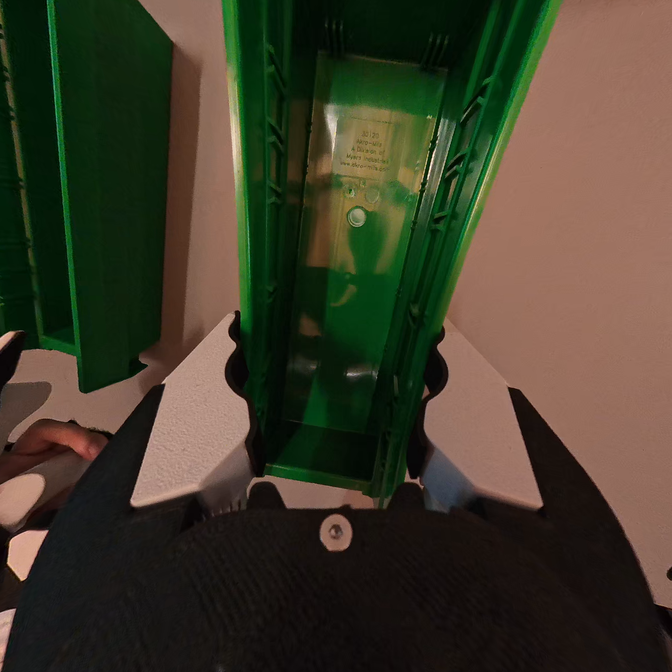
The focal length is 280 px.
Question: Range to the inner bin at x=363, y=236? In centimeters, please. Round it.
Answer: Around 18 cm

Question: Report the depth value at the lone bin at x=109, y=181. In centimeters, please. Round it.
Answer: Around 20 cm

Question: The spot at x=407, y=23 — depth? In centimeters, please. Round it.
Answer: Around 13 cm

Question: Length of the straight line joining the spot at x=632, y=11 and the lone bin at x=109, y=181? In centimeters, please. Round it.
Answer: Around 37 cm

